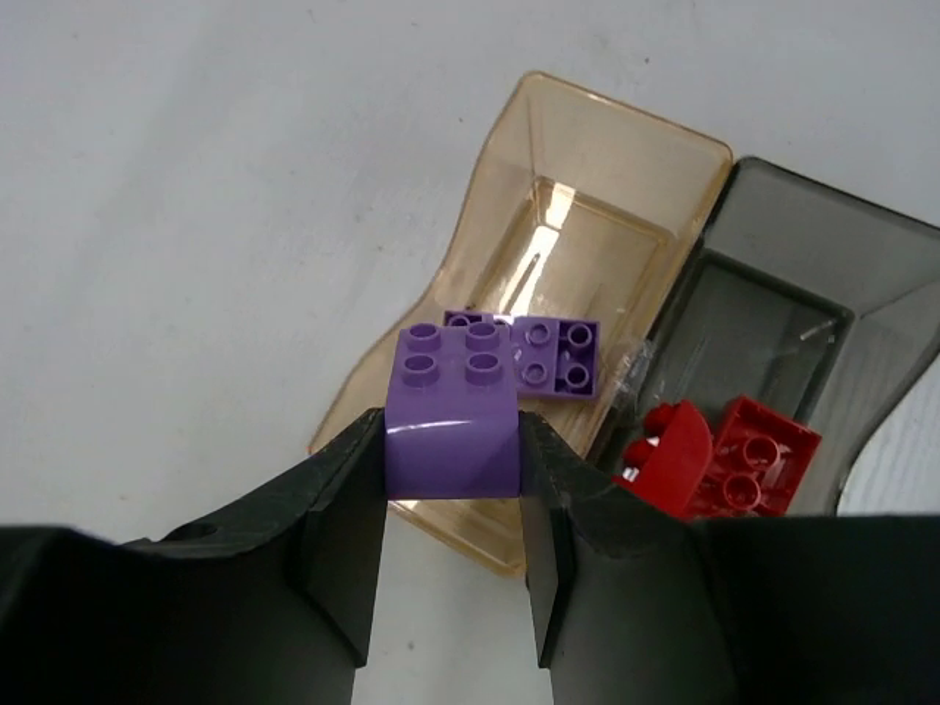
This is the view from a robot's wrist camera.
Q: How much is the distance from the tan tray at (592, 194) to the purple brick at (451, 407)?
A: Close to 162 millimeters.
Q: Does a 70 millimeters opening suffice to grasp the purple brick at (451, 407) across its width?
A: yes
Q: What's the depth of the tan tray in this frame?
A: Depth: 259 millimeters.
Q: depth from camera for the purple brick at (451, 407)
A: It's 134 millimeters away.
